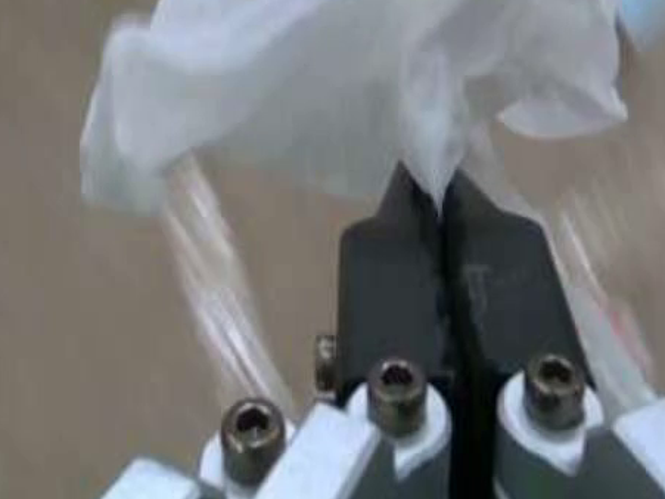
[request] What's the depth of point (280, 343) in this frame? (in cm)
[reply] approx. 54.2 centimetres
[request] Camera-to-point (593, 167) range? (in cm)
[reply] approx. 58.2 centimetres
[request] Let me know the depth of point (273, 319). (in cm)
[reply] approx. 54.5 centimetres
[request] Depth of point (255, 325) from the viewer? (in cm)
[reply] approx. 54.5 centimetres
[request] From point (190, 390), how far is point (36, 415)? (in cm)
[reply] approx. 13.6 centimetres
